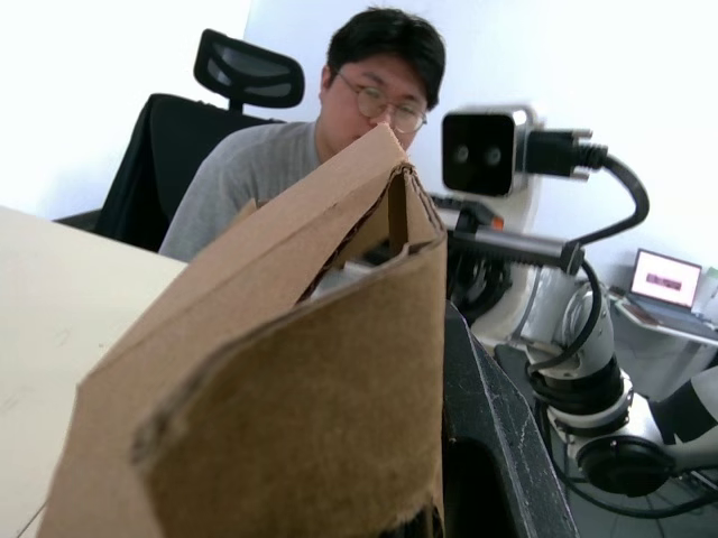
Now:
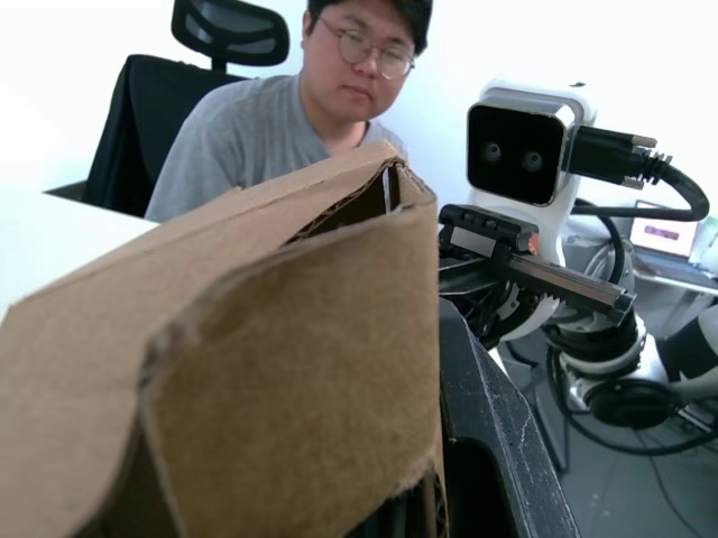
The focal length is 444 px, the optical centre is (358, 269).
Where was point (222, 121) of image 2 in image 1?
[239, 163]
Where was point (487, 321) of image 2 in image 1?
hidden
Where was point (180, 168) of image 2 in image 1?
[195, 206]
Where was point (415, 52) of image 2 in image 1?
[427, 107]
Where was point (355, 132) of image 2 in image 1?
hidden
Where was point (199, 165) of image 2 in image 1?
[213, 203]
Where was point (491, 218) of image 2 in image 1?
moved
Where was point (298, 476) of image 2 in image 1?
moved
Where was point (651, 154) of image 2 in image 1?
moved
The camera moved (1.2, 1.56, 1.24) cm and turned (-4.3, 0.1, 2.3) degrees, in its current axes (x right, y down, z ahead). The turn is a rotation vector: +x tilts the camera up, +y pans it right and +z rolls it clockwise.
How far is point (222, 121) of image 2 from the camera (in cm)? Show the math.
Same point in image 1: (239, 163)
Lens distortion: small
Corrected for the turn = (239, 163) rotated by (4.3, -0.1, -2.3) degrees = (231, 132)
Shift in y = 132 - 121 = 11 px
Pixels from centre = 132 - 269 = -137 px
Depth = (focal length × move down - pixels from centre × move ahead) / shift = (444 × 1.56 - (-137) × 1.24) / 11 = (692.64 - (-169.88)) / 11 = 862.52 / 11 = 78.4 cm
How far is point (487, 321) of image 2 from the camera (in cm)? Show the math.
Same point in image 1: hidden, so can't triangulate
Estimated depth ≈ 19.5 cm
